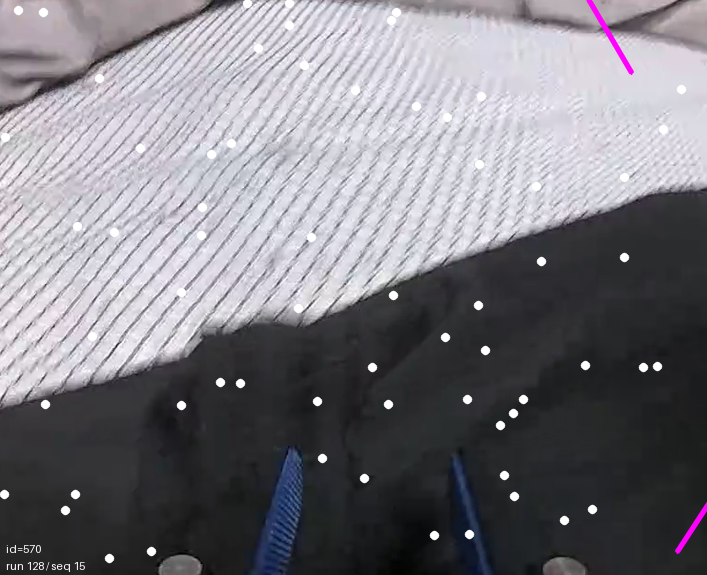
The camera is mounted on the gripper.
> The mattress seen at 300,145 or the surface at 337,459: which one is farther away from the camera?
The mattress seen at 300,145.
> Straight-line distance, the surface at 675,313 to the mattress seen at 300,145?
21.9 centimetres.
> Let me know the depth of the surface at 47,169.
31.0 centimetres.
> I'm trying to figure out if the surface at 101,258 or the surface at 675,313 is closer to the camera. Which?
The surface at 675,313.
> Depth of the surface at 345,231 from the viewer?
26.9 centimetres.
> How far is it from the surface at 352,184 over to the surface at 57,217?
16.1 centimetres.
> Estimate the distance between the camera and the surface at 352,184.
29.5 centimetres.
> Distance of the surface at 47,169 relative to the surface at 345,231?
19.6 centimetres.
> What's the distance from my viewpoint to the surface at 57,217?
27.8 centimetres.
